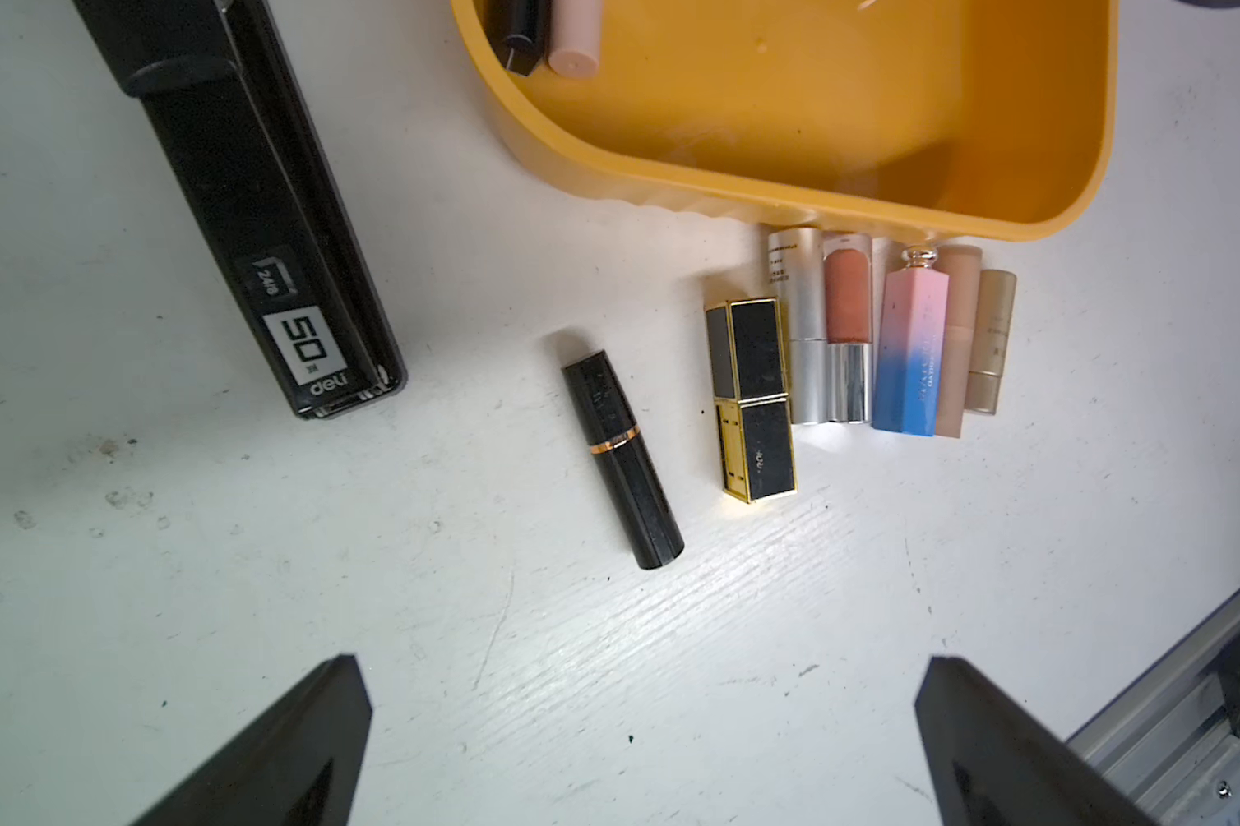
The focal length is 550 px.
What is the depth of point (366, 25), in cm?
19.0
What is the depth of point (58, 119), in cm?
16.4
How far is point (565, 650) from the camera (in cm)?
21.4
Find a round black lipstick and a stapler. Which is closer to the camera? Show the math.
Round black lipstick: pixel (620, 458), depth ≈ 20.3 cm
Stapler: pixel (250, 188), depth ≈ 14.2 cm
Comparison: 14.2 < 20.3
Closer to the camera: stapler
